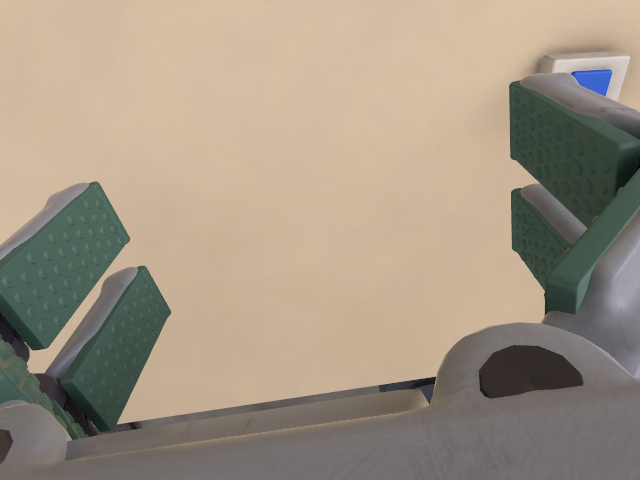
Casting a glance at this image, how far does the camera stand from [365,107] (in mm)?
328

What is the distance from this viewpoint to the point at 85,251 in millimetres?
113

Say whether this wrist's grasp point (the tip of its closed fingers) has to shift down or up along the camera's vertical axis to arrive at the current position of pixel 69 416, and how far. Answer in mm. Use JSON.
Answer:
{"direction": "down", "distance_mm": 45}

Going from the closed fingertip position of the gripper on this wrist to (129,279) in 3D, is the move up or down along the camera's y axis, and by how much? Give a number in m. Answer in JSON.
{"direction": "down", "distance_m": 0.019}

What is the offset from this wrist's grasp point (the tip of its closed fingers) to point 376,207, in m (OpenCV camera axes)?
(0.050, -0.020, 0.244)

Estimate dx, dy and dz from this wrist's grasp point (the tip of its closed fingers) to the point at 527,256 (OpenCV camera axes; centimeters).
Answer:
(5.9, 1.2, -0.9)

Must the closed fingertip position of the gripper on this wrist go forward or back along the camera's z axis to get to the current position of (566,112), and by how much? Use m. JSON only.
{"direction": "back", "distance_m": 0.044}

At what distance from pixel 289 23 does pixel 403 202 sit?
164 millimetres

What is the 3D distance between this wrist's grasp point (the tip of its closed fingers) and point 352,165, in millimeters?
232

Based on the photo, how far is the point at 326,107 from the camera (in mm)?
328

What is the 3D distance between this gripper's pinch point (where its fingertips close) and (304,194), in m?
0.241

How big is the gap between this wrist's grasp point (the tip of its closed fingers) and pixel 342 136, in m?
0.224

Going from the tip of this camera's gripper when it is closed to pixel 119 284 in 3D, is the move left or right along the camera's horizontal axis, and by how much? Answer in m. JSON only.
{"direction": "left", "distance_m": 0.058}

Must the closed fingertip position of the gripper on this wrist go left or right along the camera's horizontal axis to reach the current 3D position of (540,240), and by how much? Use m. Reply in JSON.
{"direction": "right", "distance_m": 0.058}

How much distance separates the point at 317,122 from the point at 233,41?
8.1cm

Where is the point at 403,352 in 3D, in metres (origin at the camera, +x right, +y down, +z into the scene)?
(0.089, 0.119, 0.465)

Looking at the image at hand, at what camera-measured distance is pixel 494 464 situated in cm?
3.1

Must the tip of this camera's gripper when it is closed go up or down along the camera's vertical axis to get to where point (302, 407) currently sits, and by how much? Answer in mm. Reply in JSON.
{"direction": "down", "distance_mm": 25}

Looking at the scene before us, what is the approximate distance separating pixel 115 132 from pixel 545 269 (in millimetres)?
329

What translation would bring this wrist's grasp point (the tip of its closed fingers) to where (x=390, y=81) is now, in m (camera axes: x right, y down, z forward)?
(0.053, -0.108, 0.189)
